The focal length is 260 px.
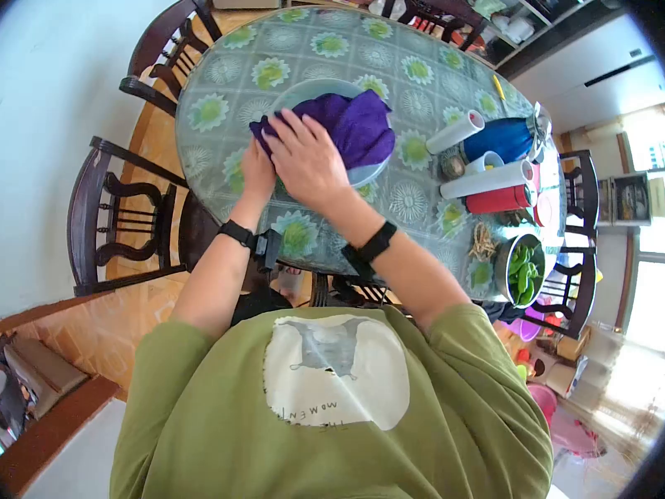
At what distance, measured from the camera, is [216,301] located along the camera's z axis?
33.1 centimetres

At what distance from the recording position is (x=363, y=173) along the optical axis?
1.612 ft

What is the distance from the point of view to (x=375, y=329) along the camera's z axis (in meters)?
0.302

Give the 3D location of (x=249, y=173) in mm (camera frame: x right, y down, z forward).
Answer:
(-137, -126, 396)

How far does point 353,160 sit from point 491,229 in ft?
1.806

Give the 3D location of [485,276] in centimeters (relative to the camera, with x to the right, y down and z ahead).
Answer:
(48.1, 8.3, 69.2)

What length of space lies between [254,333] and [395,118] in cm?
64.0

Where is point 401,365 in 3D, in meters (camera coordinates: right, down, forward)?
(0.071, 0.115, 0.230)

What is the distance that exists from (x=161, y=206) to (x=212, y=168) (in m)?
0.385

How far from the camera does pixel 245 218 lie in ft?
1.253

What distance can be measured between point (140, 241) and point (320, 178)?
4.488ft

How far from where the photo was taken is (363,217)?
1.188 feet

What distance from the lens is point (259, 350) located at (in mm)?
238

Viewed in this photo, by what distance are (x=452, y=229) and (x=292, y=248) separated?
0.441 meters

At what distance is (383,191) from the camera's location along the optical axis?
2.061ft

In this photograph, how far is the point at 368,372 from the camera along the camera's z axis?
0.227m

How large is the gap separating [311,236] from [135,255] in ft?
2.152

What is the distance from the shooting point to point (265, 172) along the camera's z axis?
0.404 m
